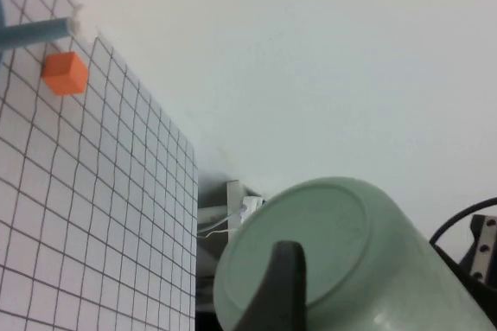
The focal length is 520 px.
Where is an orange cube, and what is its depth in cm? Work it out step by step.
Location: (65, 73)
Edges: (64, 52), (64, 95)
Span in the image = 95 - 52 = 43 px
True span ≈ 3.3 cm
Depth = focal length × true span / span in the image = 520 × 3.3 / 43 = 39.9 cm
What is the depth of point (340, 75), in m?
0.621
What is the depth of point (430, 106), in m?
0.676
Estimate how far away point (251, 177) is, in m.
0.780
